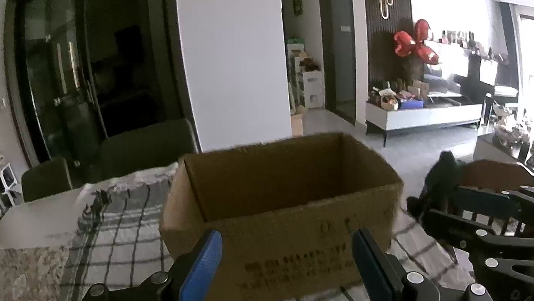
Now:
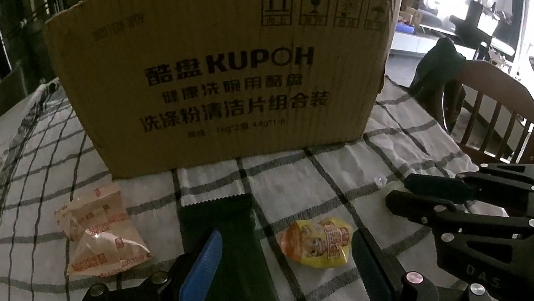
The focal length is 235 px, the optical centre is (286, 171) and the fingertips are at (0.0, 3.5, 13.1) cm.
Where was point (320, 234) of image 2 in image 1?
out of view
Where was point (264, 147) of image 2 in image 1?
[314, 289]
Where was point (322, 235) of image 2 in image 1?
out of view
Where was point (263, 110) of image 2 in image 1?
[315, 274]
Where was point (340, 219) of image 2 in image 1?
out of view
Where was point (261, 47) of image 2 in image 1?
[315, 249]
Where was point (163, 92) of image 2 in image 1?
[255, 273]
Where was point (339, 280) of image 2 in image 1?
out of view
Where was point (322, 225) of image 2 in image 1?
out of view
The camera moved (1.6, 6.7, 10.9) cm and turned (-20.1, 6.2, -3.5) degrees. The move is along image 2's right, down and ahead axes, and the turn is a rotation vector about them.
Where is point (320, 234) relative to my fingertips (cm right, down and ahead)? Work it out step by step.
Same point in image 1: out of view, so can't triangulate
Estimated depth ≈ 13.6 cm
Right of the camera ≈ 2.0 cm
Down from the camera ≈ 3.8 cm
From the fingertips = (right, down, depth) − fingertips = (2.0, 3.8, 13.6) − (0.0, 3.5, 13.1) = (2.0, 0.3, 0.5) cm
Between the fingers? maybe
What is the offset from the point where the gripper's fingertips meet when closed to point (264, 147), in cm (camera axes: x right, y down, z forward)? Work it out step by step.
Same point in image 1: (314, 289)
Lens distortion: too large to triangulate
Estimated depth ≈ 18.7 cm
Right of the camera = (x − centre x) × depth ÷ focal length = (264 − 286) × 18.7 ÷ 235 = -1.8 cm
Down from the camera = (y − centre y) × depth ÷ focal length = (147 − 171) × 18.7 ÷ 235 = -1.9 cm
From the fingertips = (right, down, depth) − fingertips = (-1.8, -1.9, 18.7) − (0.0, 3.5, 13.1) = (-1.8, -5.4, 5.6) cm
Between the fingers? no
